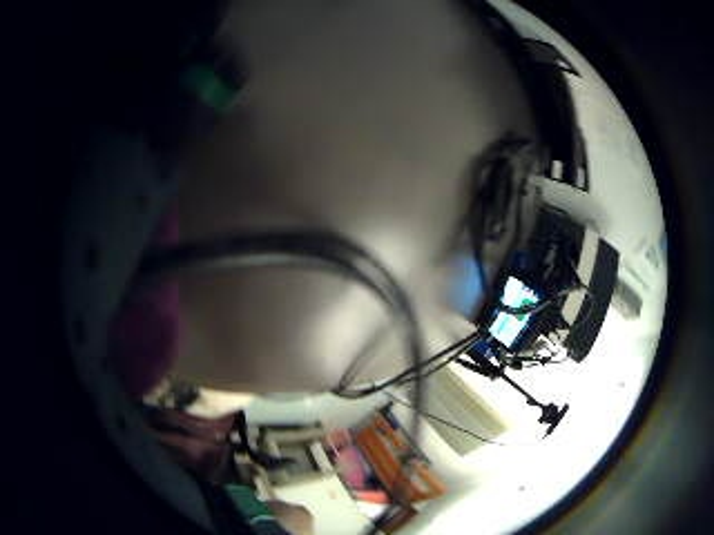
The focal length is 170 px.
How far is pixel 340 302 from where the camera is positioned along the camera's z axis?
91mm
